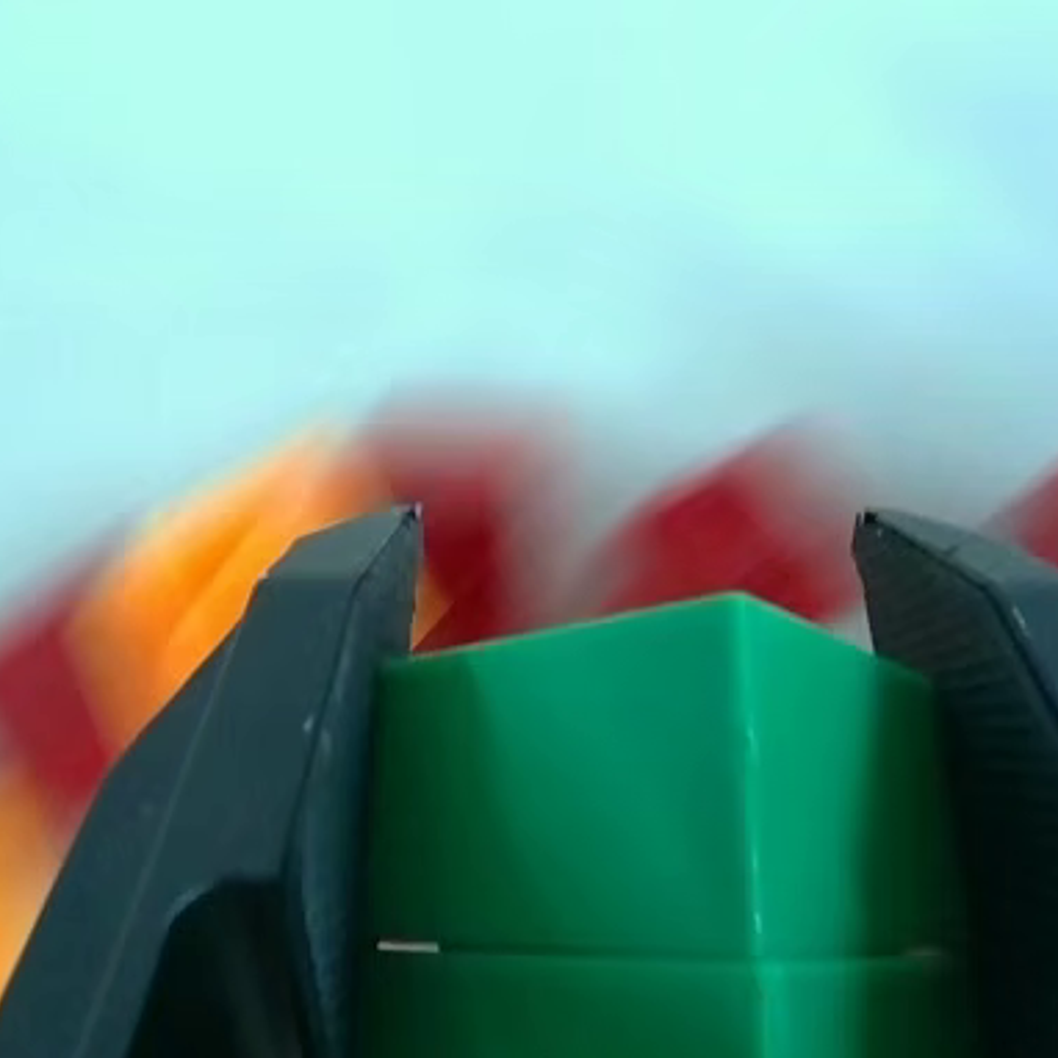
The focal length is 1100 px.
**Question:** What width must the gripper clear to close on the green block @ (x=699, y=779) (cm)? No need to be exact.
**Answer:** 2 cm

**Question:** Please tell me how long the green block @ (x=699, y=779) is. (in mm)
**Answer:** 39 mm

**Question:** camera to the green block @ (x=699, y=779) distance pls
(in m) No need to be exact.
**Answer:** 0.06 m

